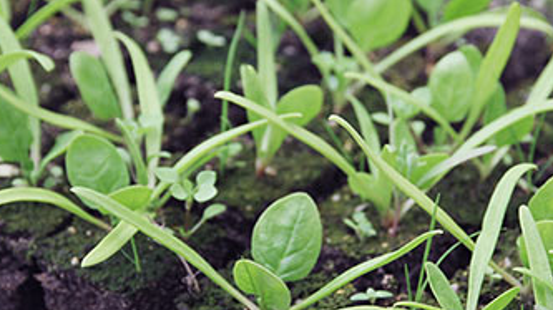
Pick the nearer of the seedling at [266, 261] and the surface at [342, 4].
Answer: the seedling at [266, 261]
please estimate depth for the surface at [80, 302]
Give it in cm.
Answer: 50.1 centimetres
Ranking the surface at [215, 5] and the surface at [465, 194] by distance from the camera, which comes out farther?
Answer: the surface at [215, 5]
Between the surface at [342, 4] and the seedling at [266, 261], what's the distance? Give it in cm.
Answer: 11.6 centimetres
